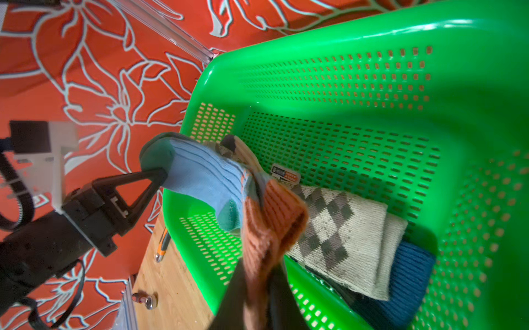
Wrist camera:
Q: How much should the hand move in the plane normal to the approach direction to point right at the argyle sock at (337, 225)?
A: Right by 3.1 inches and down by 1.9 inches.
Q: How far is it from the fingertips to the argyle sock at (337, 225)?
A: 4.7 inches.
